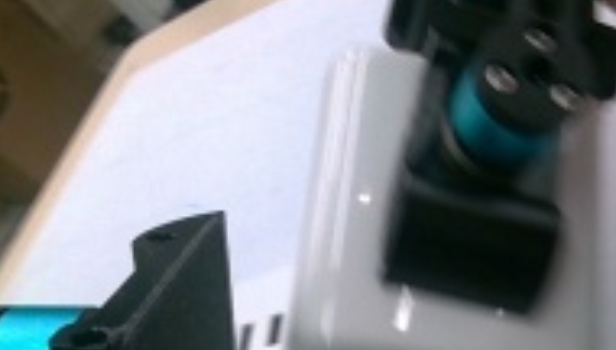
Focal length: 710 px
the surface at (34, 105) observed depth (centimeters): 287.8
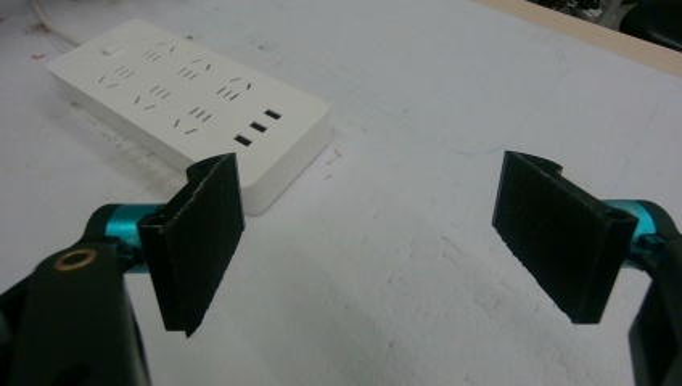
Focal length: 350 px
the surface at (306, 41) observed depth (centimeters): 33.4
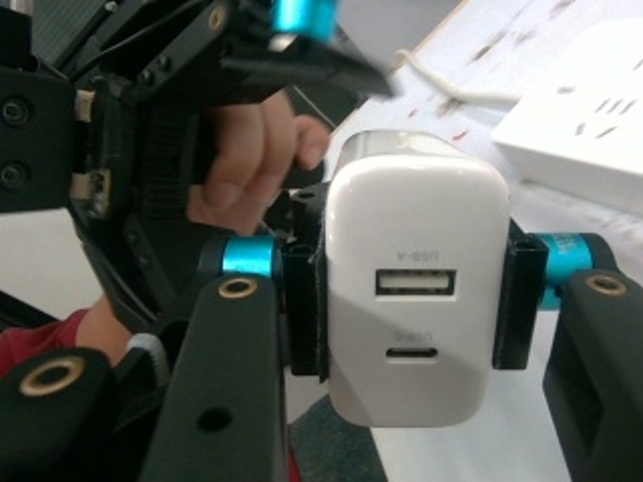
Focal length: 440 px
the surface at (244, 314) observed depth (centimeters): 7.1
